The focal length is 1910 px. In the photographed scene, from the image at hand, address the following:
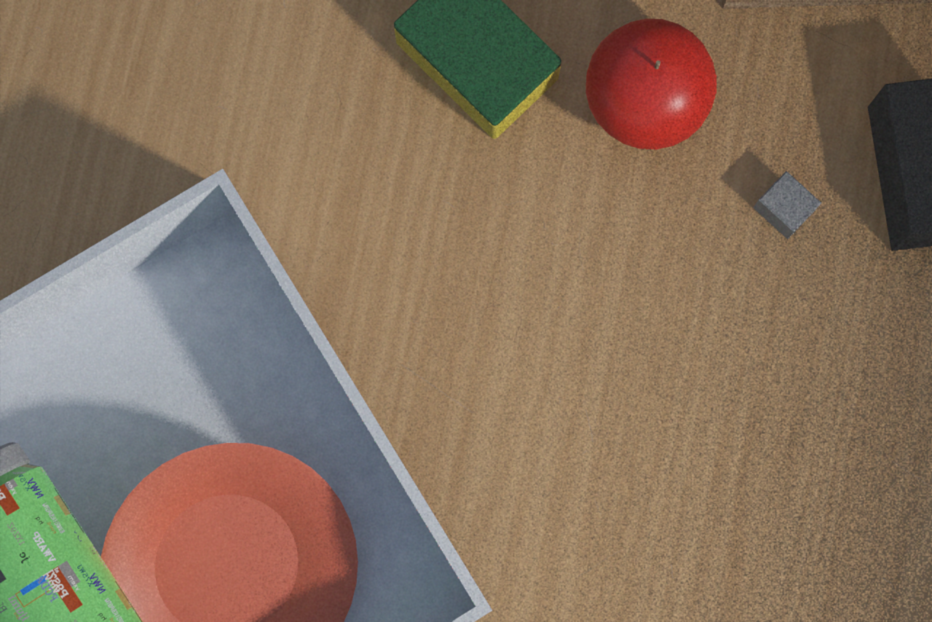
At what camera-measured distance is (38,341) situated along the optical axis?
117.3 cm

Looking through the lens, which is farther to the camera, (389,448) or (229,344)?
(229,344)

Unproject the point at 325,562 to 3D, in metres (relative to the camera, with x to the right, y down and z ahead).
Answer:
(-0.083, 0.150, 1.135)

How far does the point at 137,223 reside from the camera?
1.111 m

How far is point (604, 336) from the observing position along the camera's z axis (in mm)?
1176

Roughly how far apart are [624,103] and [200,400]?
1.032 ft

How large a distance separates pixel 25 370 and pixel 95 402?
48 millimetres

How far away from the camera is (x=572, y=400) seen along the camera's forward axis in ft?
3.836

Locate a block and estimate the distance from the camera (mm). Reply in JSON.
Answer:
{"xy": [787, 205], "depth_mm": 1163}

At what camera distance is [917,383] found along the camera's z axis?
117.0 cm

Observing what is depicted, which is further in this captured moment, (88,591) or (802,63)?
(802,63)

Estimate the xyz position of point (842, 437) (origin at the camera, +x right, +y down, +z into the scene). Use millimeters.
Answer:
(230, 77, 1165)

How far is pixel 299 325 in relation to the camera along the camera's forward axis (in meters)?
1.174

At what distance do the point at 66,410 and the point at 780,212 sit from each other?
1.486 ft

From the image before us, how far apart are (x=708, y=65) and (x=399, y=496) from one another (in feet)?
1.047

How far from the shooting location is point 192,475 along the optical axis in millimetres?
1107

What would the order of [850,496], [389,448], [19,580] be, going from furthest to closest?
[850,496] > [389,448] > [19,580]

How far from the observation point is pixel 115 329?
1174mm
